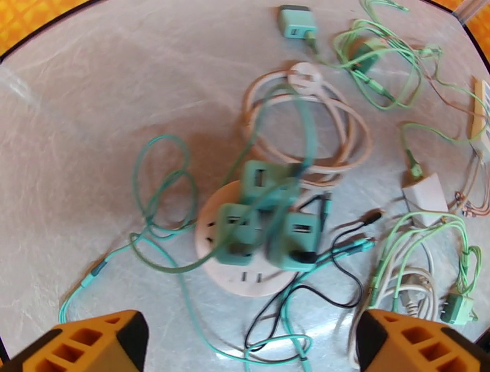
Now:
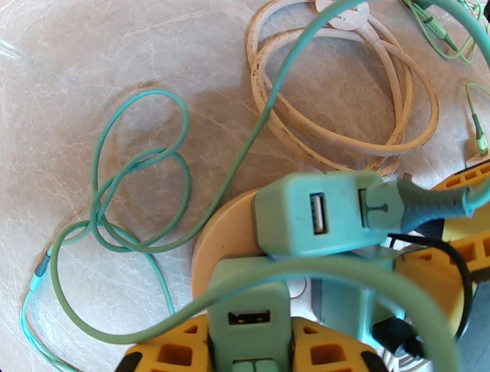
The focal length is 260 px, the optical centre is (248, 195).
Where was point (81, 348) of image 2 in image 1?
hidden
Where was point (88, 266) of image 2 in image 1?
[126, 269]
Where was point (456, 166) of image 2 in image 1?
[393, 192]
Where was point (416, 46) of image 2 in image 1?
[356, 105]
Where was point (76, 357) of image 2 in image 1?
hidden
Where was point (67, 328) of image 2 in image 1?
hidden
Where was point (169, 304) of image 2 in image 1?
[183, 295]
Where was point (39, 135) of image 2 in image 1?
[90, 178]
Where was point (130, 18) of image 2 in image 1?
[155, 102]
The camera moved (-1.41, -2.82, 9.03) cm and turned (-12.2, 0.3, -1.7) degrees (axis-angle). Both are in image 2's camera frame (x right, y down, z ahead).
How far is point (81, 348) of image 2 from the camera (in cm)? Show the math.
Match in image 1: hidden, so can't triangulate
Depth by eye ≈ 15.1 cm
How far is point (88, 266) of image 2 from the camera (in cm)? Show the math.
Match in image 1: (126, 269)
Lens distortion: too large to triangulate
Depth by eye ≈ 14.6 cm
